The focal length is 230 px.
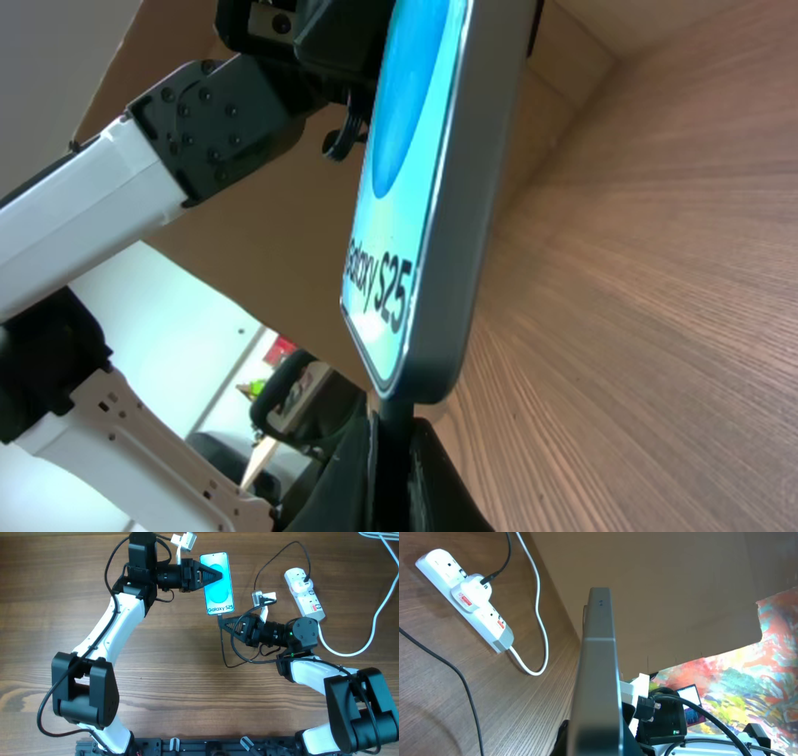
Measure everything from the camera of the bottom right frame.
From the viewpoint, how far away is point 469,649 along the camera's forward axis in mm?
387

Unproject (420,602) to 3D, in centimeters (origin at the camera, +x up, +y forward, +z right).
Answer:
(6.2, 33.2, -26.8)

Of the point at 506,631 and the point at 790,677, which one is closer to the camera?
the point at 506,631

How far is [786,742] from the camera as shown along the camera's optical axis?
8.421 ft

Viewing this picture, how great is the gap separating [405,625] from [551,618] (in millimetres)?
458

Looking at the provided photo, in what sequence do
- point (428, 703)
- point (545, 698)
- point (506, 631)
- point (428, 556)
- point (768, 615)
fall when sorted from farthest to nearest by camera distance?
1. point (768, 615)
2. point (545, 698)
3. point (506, 631)
4. point (428, 556)
5. point (428, 703)

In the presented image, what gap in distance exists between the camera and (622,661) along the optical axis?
938mm

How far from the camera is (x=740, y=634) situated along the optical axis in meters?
0.826

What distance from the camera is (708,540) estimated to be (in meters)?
0.717

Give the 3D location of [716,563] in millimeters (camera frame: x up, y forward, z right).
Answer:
(266, 739, 389)

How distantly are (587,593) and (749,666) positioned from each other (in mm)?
2299

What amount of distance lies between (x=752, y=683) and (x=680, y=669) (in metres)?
0.784

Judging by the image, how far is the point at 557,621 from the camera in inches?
30.54

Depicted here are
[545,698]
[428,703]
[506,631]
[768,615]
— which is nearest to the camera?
[428,703]

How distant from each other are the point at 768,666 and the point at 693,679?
2.476ft

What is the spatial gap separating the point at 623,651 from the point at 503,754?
0.620 m

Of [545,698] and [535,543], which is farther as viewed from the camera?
[535,543]

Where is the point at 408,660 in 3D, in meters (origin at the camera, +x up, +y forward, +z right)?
(-0.021, 0.291, -0.253)

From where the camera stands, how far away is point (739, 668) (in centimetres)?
240.4

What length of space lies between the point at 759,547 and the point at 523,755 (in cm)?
87.8

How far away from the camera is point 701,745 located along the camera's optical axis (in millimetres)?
325

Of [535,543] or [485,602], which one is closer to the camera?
[485,602]

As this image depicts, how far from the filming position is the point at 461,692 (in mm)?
347
